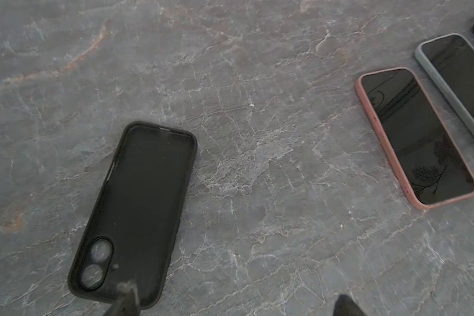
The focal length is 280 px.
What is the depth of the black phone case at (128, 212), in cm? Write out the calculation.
Real size ≈ 7.8 cm
Opposite edges: (95, 204), (178, 226)
Size in the image = √((178 − 95)² + (226 − 204)²) = 86 px
Distance from the camera = focal length × real size ÷ size in the image = 280 × 7.8 ÷ 86 = 25.4 cm
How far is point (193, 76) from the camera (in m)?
0.324
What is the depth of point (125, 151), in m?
0.278
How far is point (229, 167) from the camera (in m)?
0.282
